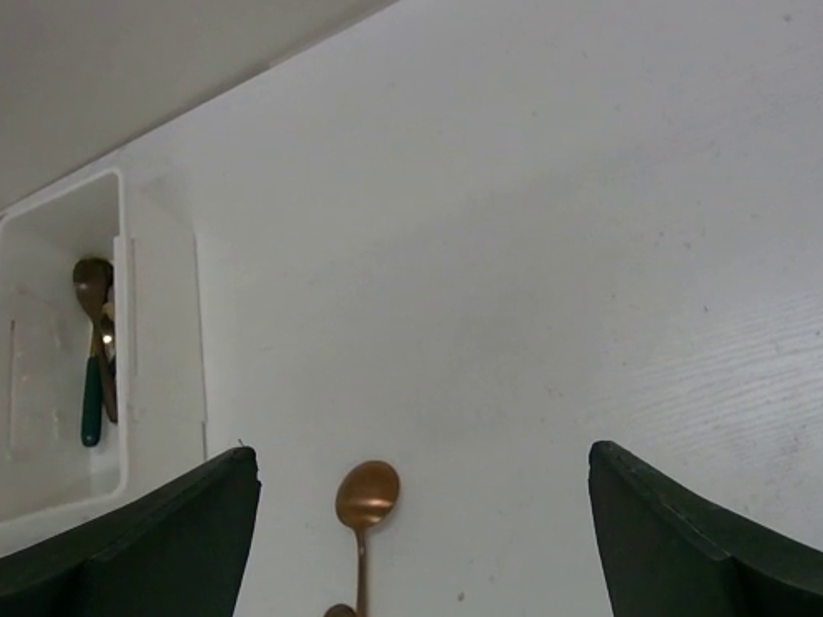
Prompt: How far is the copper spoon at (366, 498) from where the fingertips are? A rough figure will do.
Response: around 31 centimeters

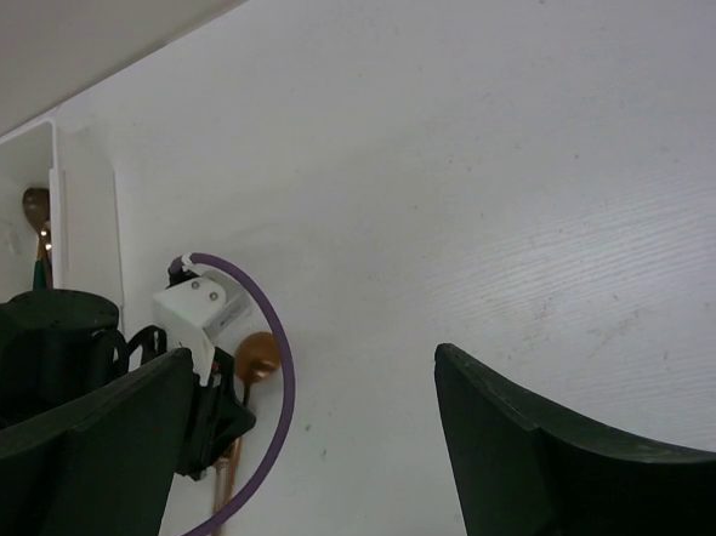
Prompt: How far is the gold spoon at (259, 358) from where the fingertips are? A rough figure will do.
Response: around 31 centimeters

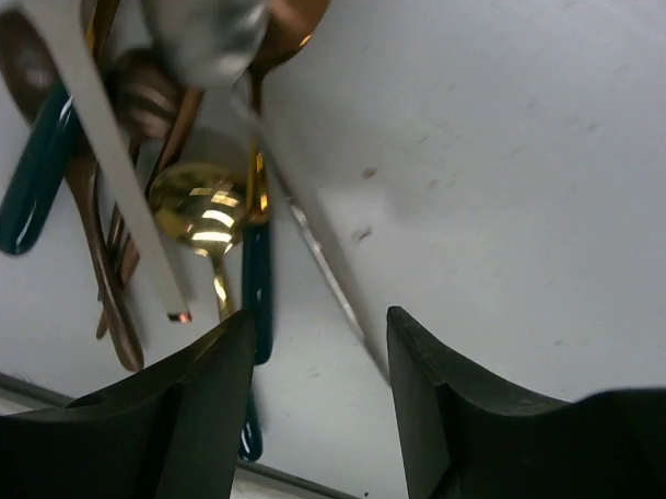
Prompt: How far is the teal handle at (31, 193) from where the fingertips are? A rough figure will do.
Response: around 11 centimeters

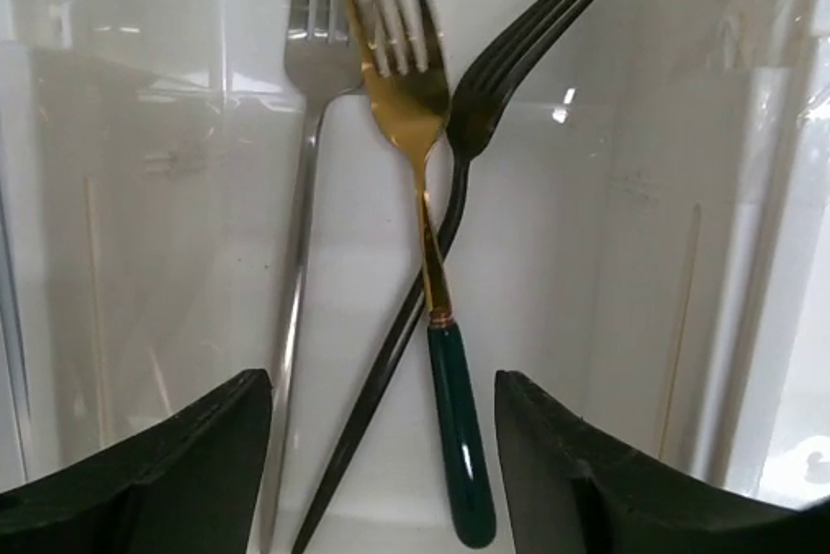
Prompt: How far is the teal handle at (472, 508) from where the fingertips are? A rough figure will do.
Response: around 9 centimeters

